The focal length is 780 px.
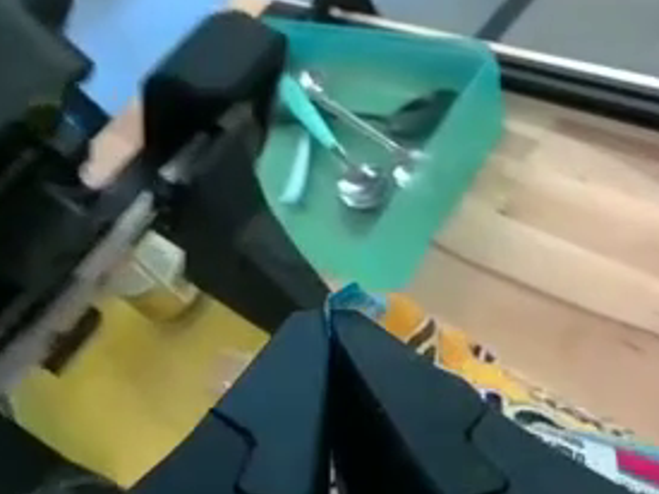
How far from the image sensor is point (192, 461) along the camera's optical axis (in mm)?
66

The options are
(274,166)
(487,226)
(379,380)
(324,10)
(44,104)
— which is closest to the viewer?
(379,380)

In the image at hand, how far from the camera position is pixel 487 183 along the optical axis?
21.99 inches

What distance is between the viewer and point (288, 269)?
211 millimetres

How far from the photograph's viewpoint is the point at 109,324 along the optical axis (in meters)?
0.65

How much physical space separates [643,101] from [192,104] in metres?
0.40

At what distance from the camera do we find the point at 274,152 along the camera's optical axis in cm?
68.4

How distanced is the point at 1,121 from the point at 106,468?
45.7 cm

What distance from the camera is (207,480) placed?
63 millimetres

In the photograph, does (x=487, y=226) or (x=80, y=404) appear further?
(x=80, y=404)

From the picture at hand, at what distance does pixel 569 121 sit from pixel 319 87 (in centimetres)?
22.5

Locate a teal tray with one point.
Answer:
(427, 118)

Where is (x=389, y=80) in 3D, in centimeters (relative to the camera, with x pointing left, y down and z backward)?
(-4.9, -13.9, -65.0)

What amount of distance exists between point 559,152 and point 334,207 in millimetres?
170

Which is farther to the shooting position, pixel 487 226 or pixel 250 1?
pixel 250 1

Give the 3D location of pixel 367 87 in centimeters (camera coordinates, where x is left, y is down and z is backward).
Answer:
(-3.1, -13.6, -66.5)

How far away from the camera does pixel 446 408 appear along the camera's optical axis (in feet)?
0.26

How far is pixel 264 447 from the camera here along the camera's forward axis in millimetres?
69
